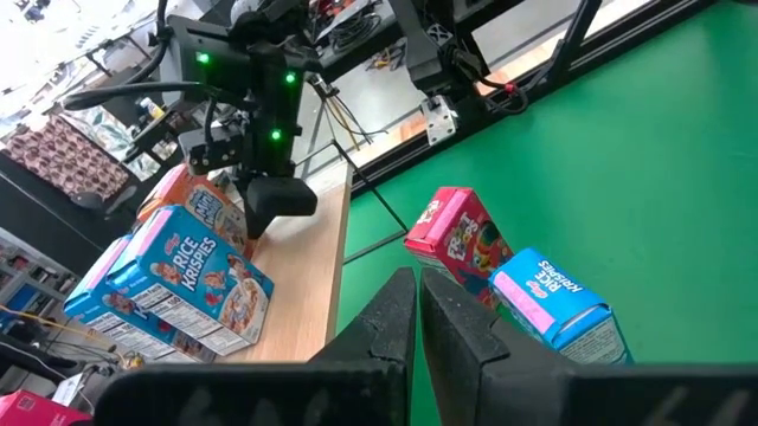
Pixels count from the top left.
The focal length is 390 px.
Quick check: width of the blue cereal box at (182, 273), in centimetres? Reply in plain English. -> 8.1 cm wide.
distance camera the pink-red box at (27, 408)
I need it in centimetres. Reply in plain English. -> 23.5 cm.
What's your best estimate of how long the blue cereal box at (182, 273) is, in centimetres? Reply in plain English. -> It's 12.7 cm long.
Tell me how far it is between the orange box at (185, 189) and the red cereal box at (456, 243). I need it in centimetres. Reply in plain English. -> Approximately 29.7 cm.
